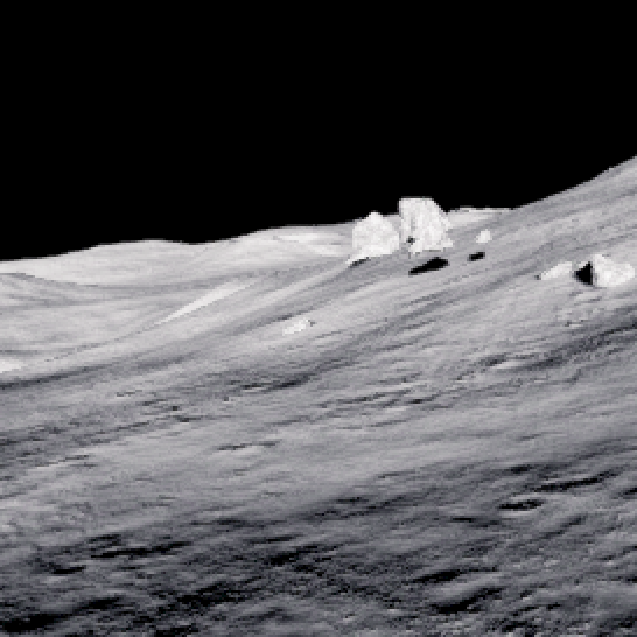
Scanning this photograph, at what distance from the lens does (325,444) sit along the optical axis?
812 inches

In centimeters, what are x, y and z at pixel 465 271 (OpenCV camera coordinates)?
(968, -280, 4819)

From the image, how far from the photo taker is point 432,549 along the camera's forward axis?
11.2m

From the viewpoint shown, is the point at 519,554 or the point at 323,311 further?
the point at 323,311

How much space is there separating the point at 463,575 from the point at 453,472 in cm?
505

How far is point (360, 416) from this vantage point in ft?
76.1

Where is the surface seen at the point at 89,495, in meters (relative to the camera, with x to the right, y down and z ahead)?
(-6.34, 5.08, 21.13)

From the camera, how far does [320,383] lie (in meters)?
30.6

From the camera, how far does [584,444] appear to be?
1442 cm

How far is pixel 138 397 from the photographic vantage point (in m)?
40.1

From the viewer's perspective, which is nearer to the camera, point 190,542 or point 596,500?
point 596,500

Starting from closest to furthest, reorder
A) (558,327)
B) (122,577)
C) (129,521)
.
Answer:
(122,577) < (129,521) < (558,327)

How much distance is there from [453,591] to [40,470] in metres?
20.8

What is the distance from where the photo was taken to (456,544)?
36.5ft

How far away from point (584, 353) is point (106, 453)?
17.0m

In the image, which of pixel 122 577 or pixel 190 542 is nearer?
pixel 122 577

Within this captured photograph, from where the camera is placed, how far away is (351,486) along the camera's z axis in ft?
52.2

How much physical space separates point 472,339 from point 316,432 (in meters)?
10.5

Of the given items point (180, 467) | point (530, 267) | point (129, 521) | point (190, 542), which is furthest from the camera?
point (530, 267)

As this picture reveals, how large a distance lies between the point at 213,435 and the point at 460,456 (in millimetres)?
12170

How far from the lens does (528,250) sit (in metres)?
47.7

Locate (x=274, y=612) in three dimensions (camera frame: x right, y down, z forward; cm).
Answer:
(-60, 420, 1032)

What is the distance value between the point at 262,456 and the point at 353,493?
20.5ft
